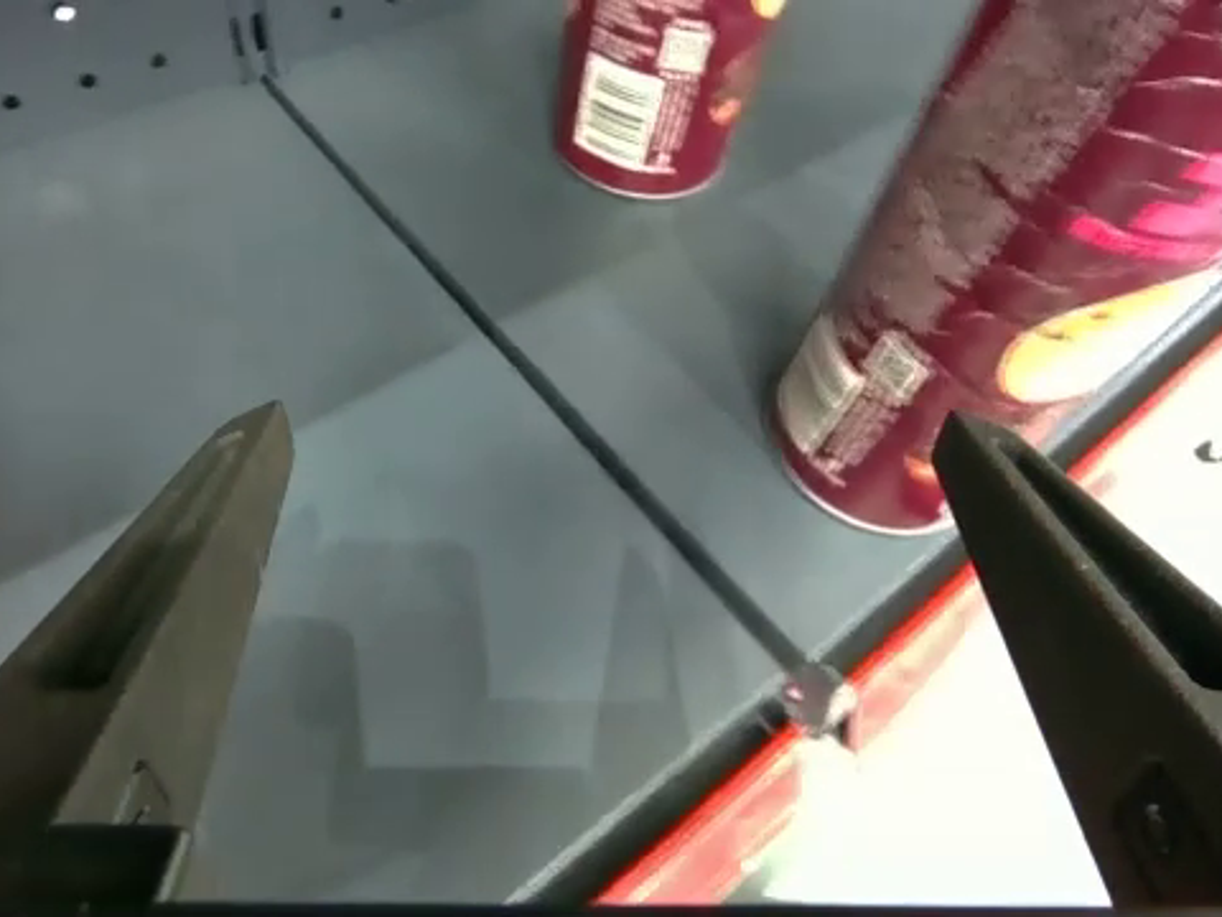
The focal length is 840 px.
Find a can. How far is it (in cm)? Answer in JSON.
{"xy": [663, 54], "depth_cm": 26.0}
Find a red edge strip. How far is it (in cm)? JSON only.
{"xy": [691, 869], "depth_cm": 19.7}
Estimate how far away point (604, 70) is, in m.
0.27
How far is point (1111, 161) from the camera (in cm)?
13.9
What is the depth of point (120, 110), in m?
0.32
